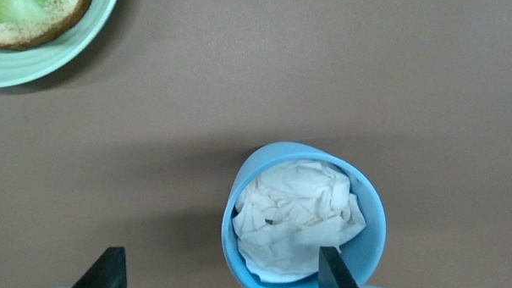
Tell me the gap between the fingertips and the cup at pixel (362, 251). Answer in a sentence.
Measured from the fingertips, the cup at pixel (362, 251) is 7 centimeters away.
